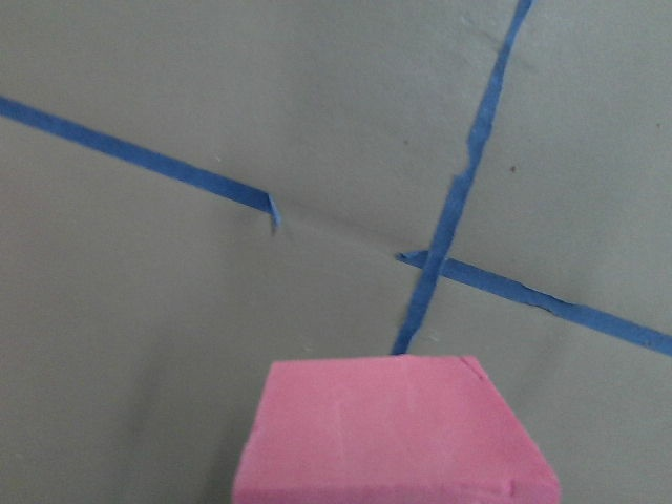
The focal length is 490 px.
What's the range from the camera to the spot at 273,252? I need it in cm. 25.1 centimetres
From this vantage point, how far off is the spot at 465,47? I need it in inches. 9.5 inches
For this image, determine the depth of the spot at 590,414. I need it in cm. 24.5 centimetres
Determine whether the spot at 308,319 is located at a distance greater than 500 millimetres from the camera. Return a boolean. false
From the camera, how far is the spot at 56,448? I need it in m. 0.261 metres
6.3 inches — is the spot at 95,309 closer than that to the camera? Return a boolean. false
